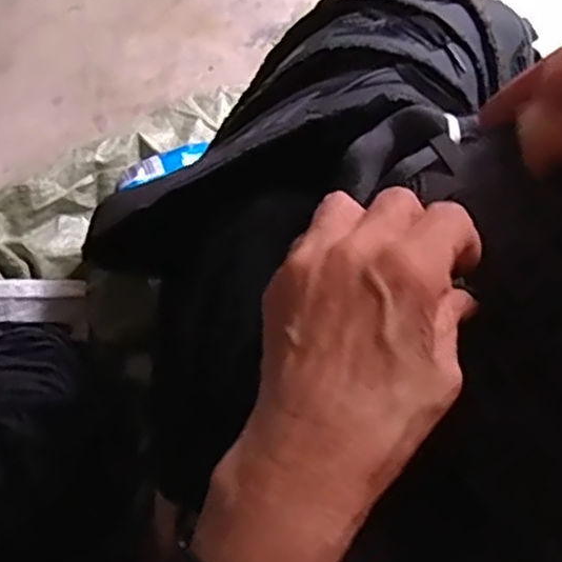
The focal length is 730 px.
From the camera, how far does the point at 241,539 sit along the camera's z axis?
0.772 feet

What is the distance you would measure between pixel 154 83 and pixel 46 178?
0.888 feet

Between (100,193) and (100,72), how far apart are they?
280 mm

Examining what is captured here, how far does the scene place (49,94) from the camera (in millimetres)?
1075

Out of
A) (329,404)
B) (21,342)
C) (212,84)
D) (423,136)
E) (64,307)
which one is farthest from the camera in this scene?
(212,84)

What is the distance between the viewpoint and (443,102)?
407 millimetres

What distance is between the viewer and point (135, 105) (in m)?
1.044

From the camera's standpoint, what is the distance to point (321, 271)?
26.5 centimetres

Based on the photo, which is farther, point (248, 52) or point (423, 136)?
point (248, 52)

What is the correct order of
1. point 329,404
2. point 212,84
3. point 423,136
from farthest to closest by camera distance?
point 212,84 → point 423,136 → point 329,404

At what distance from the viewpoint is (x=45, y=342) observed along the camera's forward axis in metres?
0.788

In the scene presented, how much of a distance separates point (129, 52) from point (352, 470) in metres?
0.992

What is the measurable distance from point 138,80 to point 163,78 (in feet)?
0.126

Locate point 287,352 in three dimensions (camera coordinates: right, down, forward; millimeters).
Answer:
(3, 25, 262)

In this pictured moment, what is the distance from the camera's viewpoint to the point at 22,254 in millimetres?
860

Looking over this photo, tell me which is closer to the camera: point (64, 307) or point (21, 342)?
point (21, 342)

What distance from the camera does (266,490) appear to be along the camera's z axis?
23.9cm

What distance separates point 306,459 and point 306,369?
3.0 cm

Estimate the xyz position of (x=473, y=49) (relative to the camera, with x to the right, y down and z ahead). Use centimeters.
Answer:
(12.3, -14.8, 45.9)

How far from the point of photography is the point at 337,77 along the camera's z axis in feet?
1.404

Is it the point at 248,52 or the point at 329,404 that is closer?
the point at 329,404

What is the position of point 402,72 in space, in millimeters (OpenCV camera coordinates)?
(70, -121, 416)

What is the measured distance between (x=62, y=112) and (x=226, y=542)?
0.933 m
